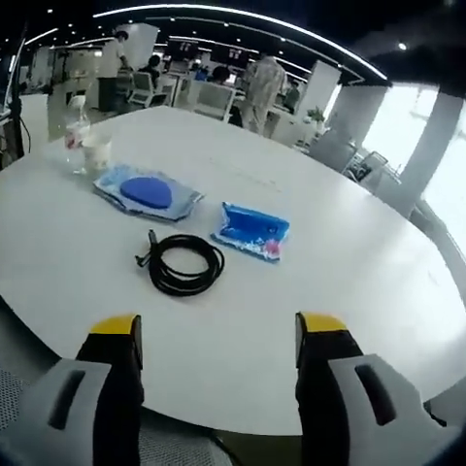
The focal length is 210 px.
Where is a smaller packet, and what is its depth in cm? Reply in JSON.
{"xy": [249, 231], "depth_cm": 37.2}
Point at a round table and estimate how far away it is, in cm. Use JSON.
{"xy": [369, 272], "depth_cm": 40.7}
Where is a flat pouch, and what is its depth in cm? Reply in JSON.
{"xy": [146, 192], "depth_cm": 37.3}
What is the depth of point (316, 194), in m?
0.64
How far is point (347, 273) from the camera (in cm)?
38.0
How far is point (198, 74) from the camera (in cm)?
270.6
